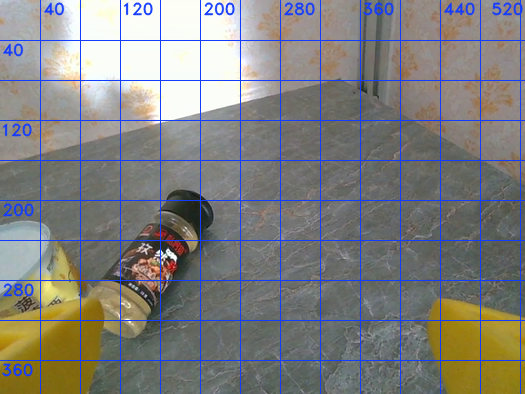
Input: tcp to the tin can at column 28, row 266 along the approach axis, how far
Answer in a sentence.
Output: Projected onto the approach axis, the distance from the fingertips to the tin can at column 28, row 266 comes to 0.070m.
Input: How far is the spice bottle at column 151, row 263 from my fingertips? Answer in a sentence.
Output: Measured at the fingertips, my distance to the spice bottle at column 151, row 263 is 0.132m.
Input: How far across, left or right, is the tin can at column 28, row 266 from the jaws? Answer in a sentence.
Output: The off-center distance of the tin can at column 28, row 266 from the gripper centerline is 0.130m left.
